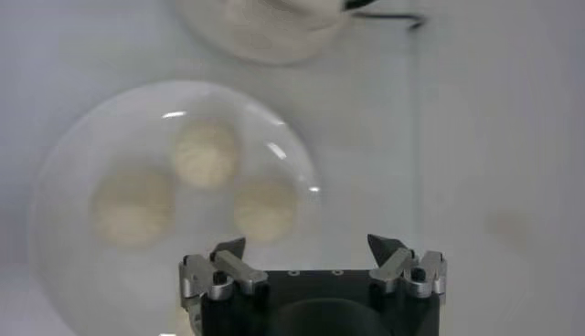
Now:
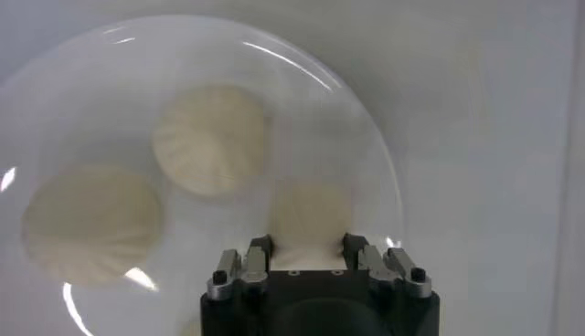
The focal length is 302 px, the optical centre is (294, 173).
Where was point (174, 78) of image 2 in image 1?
[178, 118]
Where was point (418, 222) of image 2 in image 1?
[329, 206]
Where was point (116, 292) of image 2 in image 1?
[139, 256]
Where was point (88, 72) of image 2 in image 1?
[126, 114]
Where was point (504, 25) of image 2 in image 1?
[368, 90]
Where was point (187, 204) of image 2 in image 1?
[186, 197]
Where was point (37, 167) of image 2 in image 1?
[90, 173]
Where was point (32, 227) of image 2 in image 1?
[87, 211]
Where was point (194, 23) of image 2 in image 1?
[192, 87]
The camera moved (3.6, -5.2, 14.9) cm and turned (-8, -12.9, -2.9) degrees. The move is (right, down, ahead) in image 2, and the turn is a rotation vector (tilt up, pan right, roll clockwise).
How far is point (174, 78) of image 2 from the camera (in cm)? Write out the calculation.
In image 1: (178, 118)
Lens distortion: small
With the camera's turn undone = (178, 118) rotated by (8, 12.9, 2.9) degrees = (252, 73)
Parallax in x = 252 - 174 = 78 px
Pixels from centre = 252 - 294 = -42 px
Depth = (focal length * move right - pixels from centre * move ahead) / parallax = (302 * 3.6 - (-42) * 14.9) / 78 = (1087.2 - (-625.8)) / 78 = 1713 / 78 = 22.0 cm
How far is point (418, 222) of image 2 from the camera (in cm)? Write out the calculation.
In image 1: (329, 206)
Lens distortion: small
With the camera's turn undone = (329, 206) rotated by (8, 12.9, 2.9) degrees = (400, 168)
Parallax in y = 168 - 222 = -54 px
Pixels from centre = 168 - 173 = -5 px
Depth = (focal length * move down - pixels from centre * move ahead) / parallax = (302 * (-5.2) - (-5) * 14.9) / (-54) = (-1570.4 - (-74.5)) / (-54) = -1495.9 / (-54) = 27.7 cm
